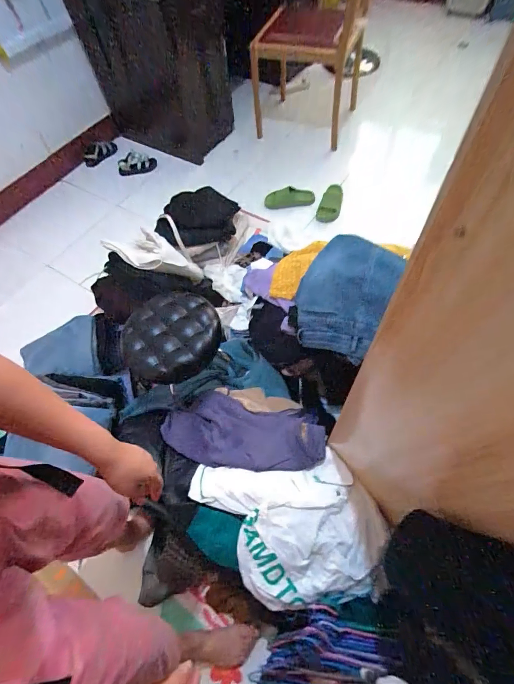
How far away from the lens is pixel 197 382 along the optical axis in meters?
1.18

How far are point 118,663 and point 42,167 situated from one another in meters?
2.15

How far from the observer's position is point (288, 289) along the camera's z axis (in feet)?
3.50

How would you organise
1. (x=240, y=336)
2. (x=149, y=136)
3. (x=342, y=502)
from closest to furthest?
(x=342, y=502)
(x=240, y=336)
(x=149, y=136)

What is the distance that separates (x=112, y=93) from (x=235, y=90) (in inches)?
29.95

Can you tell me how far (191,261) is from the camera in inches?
55.52

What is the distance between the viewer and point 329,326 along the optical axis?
3.140ft

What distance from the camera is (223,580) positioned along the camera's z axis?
927 millimetres

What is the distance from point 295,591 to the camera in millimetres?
720

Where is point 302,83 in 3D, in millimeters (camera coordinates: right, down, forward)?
(270, -1529, 1945)

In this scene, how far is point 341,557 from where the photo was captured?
0.72m

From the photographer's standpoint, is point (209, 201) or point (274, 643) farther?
point (209, 201)

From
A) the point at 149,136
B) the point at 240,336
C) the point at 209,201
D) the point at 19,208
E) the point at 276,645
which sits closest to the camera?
the point at 276,645

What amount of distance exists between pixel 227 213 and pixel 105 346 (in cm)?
80.4

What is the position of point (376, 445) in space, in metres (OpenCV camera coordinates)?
(0.293, 0.254, 0.788)

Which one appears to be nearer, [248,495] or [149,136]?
[248,495]

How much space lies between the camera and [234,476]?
80.5cm

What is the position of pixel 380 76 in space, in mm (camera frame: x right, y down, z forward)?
(828, -1771, 2192)

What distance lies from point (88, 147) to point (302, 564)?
7.458 feet

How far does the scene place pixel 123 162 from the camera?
6.149ft

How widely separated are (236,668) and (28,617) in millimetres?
686

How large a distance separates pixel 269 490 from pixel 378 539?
0.875ft

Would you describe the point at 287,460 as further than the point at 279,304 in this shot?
No
